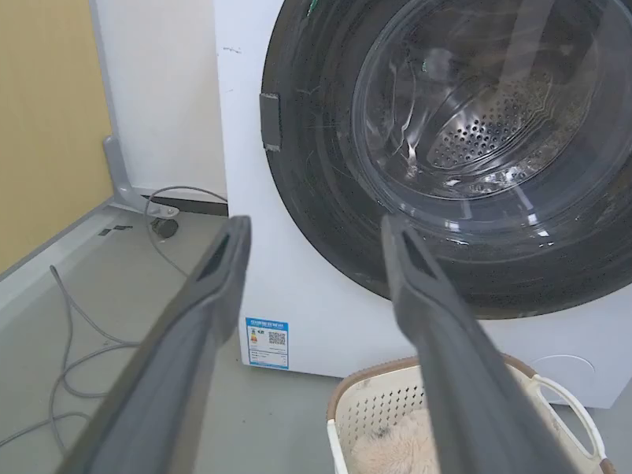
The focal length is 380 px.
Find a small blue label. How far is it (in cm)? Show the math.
Location: (267, 334)
Edge pixels: (247, 343), (288, 343)
Span in the image = 288 − 247 = 41 px
Real span ≈ 6.7 cm
Depth = focal length × real span ÷ span in the image = 380 × 6.7 ÷ 41 = 62.1 cm
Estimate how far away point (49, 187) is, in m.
0.847
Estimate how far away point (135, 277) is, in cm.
88.7
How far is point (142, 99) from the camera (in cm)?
99.9
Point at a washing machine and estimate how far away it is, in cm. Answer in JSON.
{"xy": [515, 86], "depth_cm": 43.9}
